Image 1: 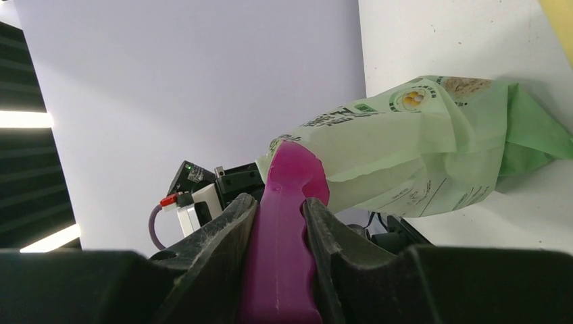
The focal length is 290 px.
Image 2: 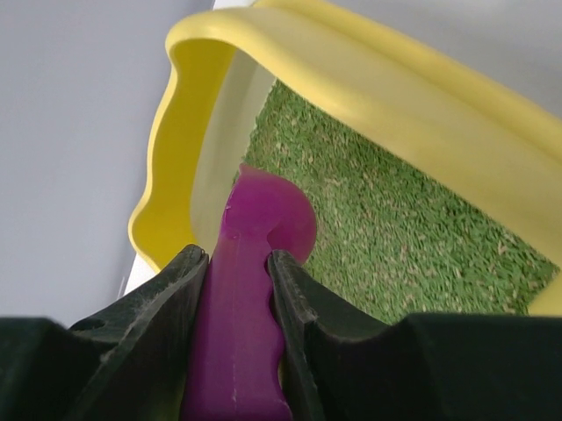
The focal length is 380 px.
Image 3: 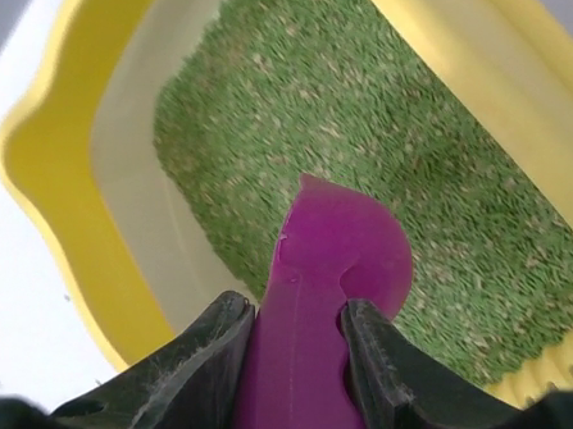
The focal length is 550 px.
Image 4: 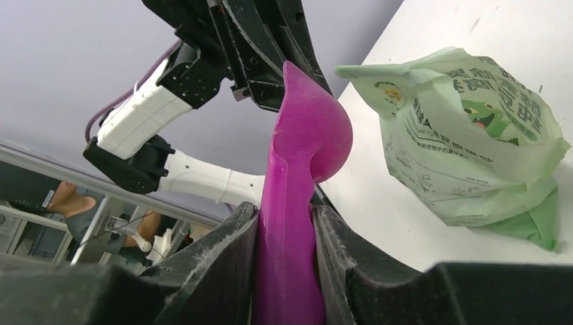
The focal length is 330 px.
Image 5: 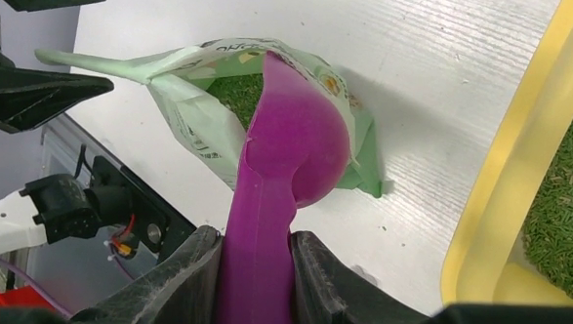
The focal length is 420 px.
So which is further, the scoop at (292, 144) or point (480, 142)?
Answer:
point (480, 142)
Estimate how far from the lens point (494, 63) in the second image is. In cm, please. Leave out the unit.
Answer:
25.4
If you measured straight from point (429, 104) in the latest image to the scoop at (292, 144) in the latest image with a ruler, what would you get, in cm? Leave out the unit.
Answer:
25.3
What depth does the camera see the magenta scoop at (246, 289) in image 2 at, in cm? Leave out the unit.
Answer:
11.2
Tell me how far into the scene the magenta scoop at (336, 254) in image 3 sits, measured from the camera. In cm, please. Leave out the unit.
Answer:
15.2
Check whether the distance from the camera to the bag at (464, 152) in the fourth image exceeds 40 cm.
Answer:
no
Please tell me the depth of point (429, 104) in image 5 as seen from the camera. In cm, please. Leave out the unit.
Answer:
38.3
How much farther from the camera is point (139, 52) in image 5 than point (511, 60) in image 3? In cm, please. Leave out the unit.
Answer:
42.0
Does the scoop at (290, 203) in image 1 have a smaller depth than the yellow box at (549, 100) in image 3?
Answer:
yes
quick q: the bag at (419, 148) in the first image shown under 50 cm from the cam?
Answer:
yes
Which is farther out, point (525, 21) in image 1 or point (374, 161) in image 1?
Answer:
point (525, 21) in image 1
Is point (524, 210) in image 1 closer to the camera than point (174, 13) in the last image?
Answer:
yes
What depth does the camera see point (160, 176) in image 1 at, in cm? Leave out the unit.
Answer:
87.3
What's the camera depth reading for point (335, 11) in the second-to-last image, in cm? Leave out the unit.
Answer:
80.2
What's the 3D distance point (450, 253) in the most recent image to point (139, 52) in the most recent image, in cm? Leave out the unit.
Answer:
50.8
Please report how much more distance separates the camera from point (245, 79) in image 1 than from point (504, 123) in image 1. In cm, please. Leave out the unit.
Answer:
58.8
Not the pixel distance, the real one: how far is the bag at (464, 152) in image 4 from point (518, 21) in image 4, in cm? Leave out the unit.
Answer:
35.4
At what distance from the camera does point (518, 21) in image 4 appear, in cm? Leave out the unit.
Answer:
49.3
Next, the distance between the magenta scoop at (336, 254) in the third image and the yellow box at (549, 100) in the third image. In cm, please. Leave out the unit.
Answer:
10.1
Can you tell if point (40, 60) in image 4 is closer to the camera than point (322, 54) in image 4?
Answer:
yes
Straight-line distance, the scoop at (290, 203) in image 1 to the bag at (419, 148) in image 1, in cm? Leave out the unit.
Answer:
14.7
